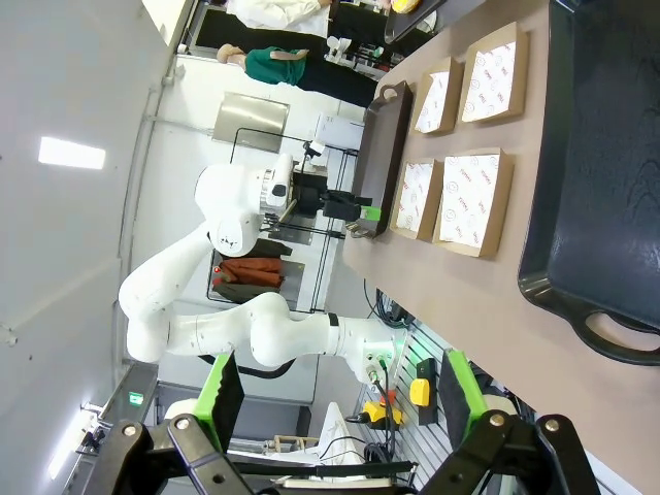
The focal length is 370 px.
Query: How far is point (63,240) away from the large black tray seen at (598,155)?
Result: 3.25 m
Query: Less than 0.2 m from the camera: is that where the large black tray seen at (598,155) is? (Y/N)
Result: N
Query: From this vantage point, how far off is point (41,444)?
Result: 2.09 m
